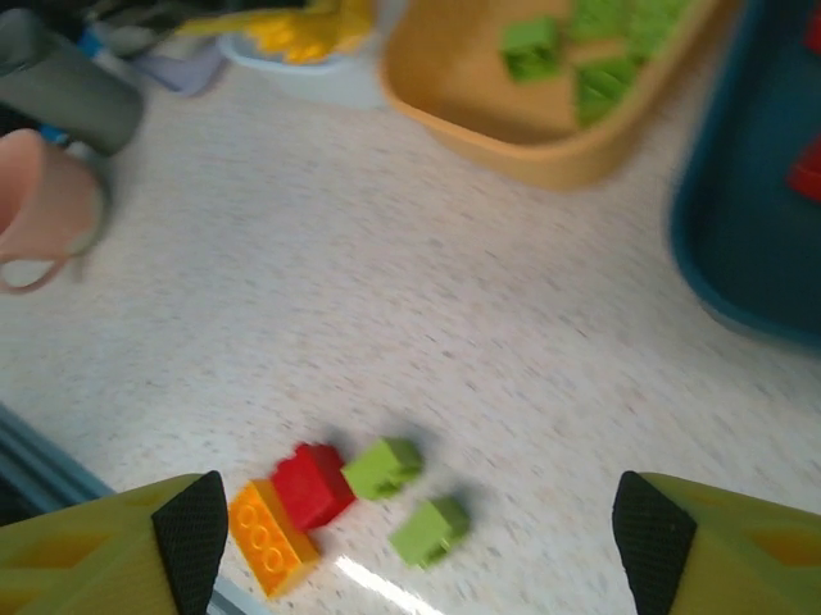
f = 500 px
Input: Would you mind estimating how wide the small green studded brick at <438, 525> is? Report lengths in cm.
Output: 2.6 centimetres
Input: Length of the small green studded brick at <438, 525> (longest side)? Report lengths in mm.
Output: 40 millimetres
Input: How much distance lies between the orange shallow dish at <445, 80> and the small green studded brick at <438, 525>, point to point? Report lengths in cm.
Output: 28.4 centimetres
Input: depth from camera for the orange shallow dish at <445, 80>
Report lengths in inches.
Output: 13.6 inches
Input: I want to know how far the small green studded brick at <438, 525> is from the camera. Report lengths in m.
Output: 0.249 metres
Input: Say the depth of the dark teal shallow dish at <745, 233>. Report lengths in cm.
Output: 24.9 centimetres
